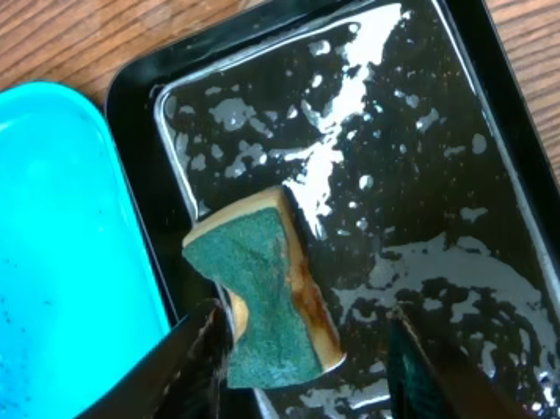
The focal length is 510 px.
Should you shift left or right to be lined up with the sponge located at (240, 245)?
Left
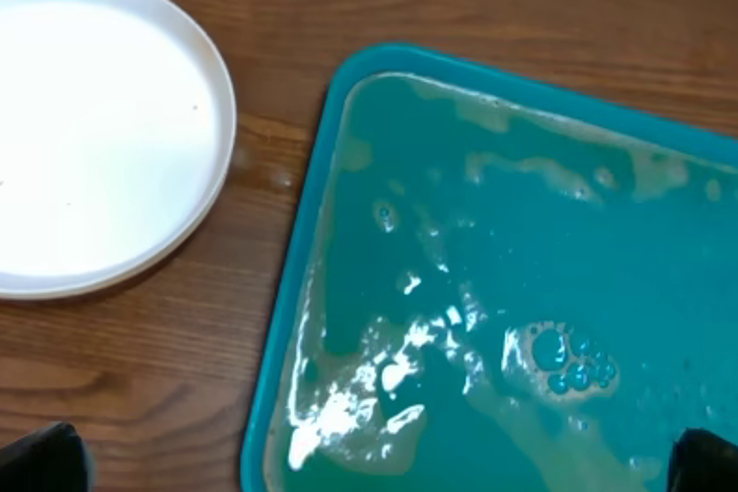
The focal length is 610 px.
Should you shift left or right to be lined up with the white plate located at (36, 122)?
Left
